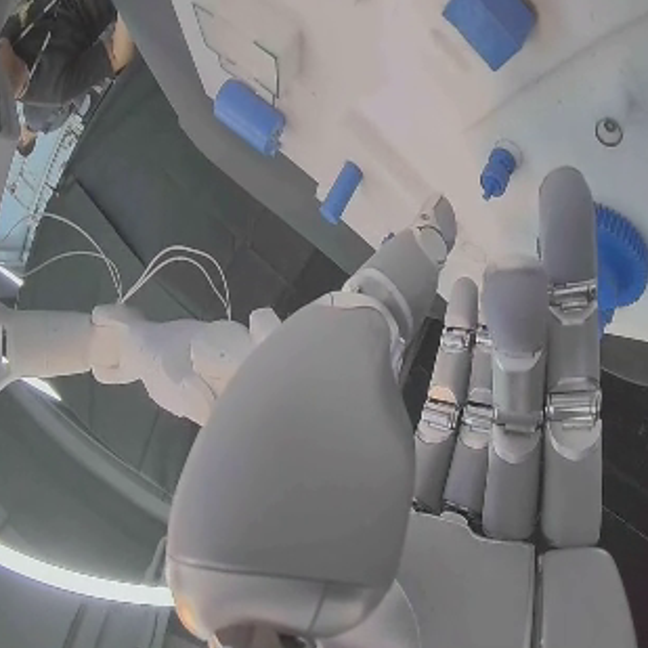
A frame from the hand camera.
1. Need depth of the blue gear near (619, 261) from the camera. In millimetres, please. Spell it out.
seventy-six millimetres
2. Is the camera more than 200 millimetres away from the small blue peg near (498, 166)? Reply YES or NO.
NO
3. Estimate how far from the lens the surface at (152, 219) is. In millimetres, please. Spell it out.
one thousand two hundred twenty-one millimetres
